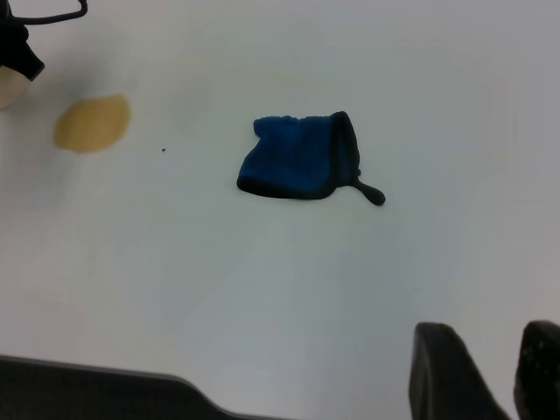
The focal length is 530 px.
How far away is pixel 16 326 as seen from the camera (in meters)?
0.486

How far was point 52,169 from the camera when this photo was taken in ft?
1.901

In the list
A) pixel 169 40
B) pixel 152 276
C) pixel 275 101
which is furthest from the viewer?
pixel 169 40

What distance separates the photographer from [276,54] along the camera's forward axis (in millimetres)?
674

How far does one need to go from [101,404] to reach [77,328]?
0.245ft

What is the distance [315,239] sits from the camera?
1.742 feet

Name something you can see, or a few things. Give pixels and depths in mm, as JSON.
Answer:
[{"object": "blue rag", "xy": [301, 157], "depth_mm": 580}]

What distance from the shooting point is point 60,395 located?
0.453m

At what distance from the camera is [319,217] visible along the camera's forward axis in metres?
0.545

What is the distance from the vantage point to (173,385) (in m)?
0.456

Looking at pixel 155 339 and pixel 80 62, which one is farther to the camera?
pixel 80 62

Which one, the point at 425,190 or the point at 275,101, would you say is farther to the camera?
the point at 275,101

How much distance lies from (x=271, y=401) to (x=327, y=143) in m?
0.278

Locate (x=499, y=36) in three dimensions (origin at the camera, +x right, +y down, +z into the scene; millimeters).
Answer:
(287, -229, 688)

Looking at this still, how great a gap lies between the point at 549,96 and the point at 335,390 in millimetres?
435

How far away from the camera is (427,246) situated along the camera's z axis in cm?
52.6

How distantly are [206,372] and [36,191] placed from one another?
27.1 cm

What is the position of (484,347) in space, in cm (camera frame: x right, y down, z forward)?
(18.4, 11.7, 47.2)
